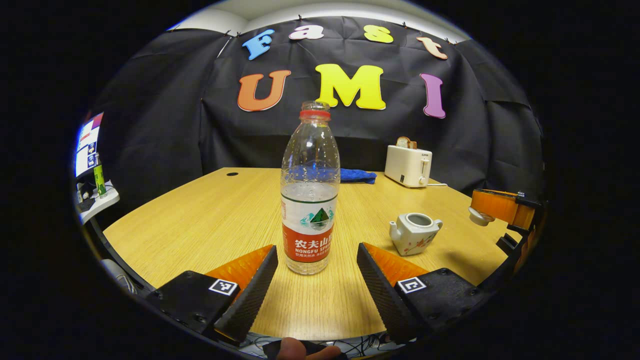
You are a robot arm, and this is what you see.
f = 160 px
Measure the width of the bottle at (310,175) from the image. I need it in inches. About 2.1 inches across.
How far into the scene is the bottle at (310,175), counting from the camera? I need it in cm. The camera is 13.6 centimetres from the bottle at (310,175).
